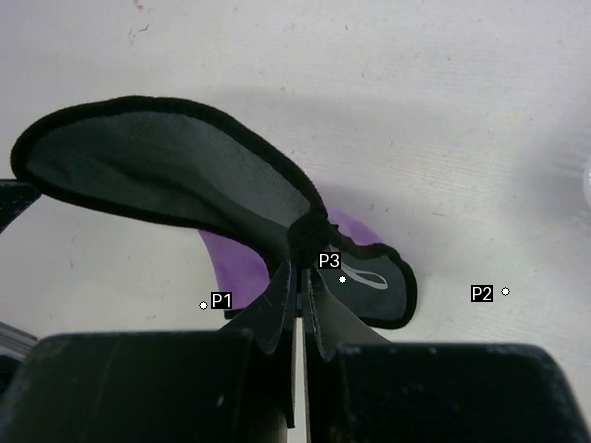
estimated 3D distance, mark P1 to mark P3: 0.171 metres
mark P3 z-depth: 0.354 metres
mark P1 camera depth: 0.420 metres
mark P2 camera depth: 0.327 metres
